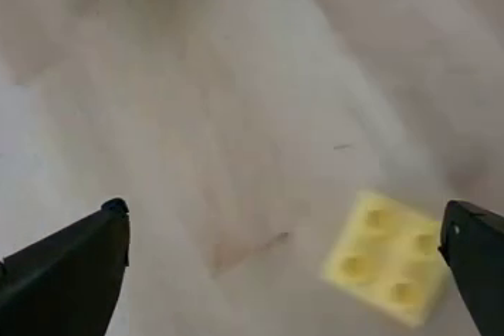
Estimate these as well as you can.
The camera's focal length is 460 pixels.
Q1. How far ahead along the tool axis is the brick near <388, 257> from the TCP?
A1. 3.4 centimeters

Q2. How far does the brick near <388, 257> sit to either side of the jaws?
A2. 3.7 centimeters right

